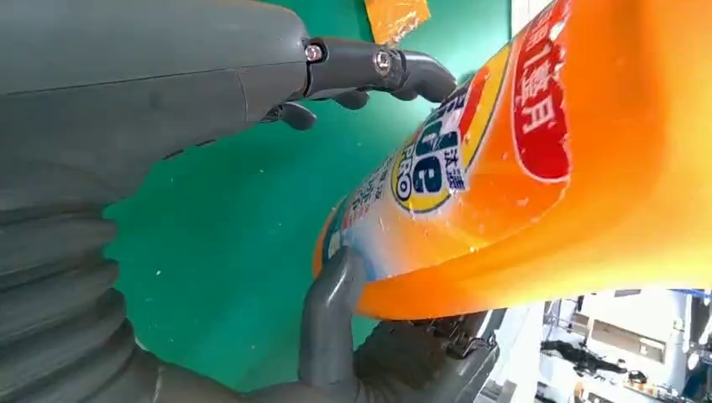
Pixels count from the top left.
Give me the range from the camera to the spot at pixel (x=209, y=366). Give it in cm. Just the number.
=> 29.8
